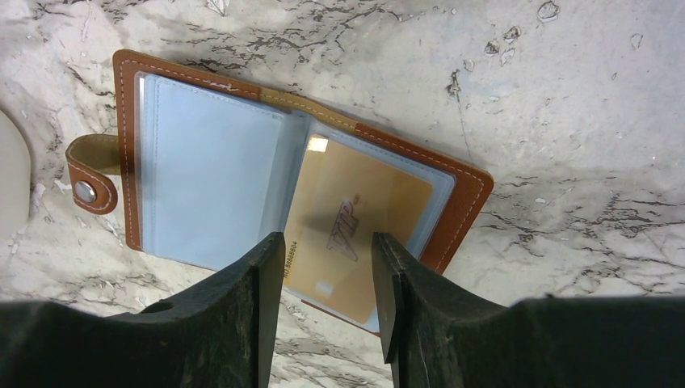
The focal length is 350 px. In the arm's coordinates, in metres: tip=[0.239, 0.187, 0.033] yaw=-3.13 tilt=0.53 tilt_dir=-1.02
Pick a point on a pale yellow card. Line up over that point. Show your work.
Pale yellow card: pixel (360, 198)
Where the gripper would land: (335, 229)
Offset right in the picture: about 0.012 m
Offset up in the picture: about 0.016 m
Picture right, in the arm's axes = (cos(yaw), sin(yaw)) = (cos(-3.13), sin(-3.13)) = (-1.000, -0.012)
Picture up, in the arm's axes = (-sin(yaw), cos(yaw)) = (0.012, -1.000)
Move = offset right * picture right + offset up * picture up = 0.012 * (-1.000, -0.012) + 0.016 * (0.012, -1.000) = (-0.012, -0.016) m
Target = tip + move = (0.239, 0.187) + (-0.012, -0.016) = (0.227, 0.171) m
Length of the move = sqrt((-0.012)^2 + (-0.016)^2) = 0.02000 m
Lined up to begin with (within 0.02 m)? 0.02000 >= 0.02, so no
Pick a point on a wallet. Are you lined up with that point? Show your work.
Wallet: pixel (243, 162)
Where the gripper would land: (335, 229)
Offset right in the picture: about -0.038 m
Offset up in the picture: about 0.029 m
Picture right, in the arm's axes = (cos(yaw), sin(yaw)) = (cos(-3.13), sin(-3.13)) = (-1.000, -0.012)
Picture up, in the arm's axes = (-sin(yaw), cos(yaw)) = (0.012, -1.000)
Move = offset right * picture right + offset up * picture up = -0.038 * (-1.000, -0.012) + 0.029 * (0.012, -1.000) = (0.038, -0.029) m
Target = tip + move = (0.239, 0.187) + (0.038, -0.029) = (0.277, 0.158) m
Length of the move = sqrt(0.038^2 + (-0.029)^2) = 0.048 m
Lined up (within 0.02 m)? 0.048 >= 0.02, so no
